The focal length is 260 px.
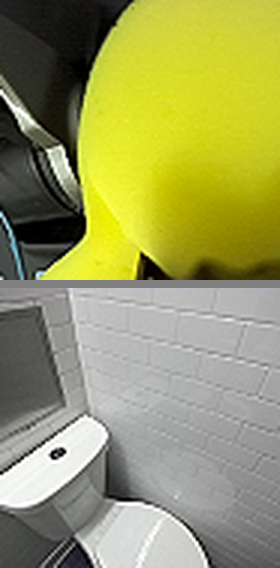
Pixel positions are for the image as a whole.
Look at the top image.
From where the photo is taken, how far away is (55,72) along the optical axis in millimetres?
193

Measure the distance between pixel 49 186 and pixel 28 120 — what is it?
56mm

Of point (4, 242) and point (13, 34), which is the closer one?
point (13, 34)

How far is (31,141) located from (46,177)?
3.1 centimetres

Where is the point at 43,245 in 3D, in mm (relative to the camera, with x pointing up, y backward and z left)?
(-126, -300, 115)

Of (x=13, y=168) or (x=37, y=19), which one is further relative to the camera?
(x=37, y=19)

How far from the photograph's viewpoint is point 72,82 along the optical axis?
20.5 centimetres

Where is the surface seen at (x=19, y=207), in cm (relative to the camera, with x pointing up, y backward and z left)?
(-5.6, -21.1, 10.1)

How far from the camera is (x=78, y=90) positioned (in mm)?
210

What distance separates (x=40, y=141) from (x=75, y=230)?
0.16 meters

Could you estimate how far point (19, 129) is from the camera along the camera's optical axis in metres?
0.17

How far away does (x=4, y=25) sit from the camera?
171mm

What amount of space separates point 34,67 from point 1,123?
0.156ft

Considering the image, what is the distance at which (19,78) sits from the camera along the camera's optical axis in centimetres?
16.7

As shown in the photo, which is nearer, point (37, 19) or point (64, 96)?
point (64, 96)

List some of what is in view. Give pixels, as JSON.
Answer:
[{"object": "sponge", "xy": [230, 126]}]

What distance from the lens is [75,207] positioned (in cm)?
20.5

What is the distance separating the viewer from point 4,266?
376 mm
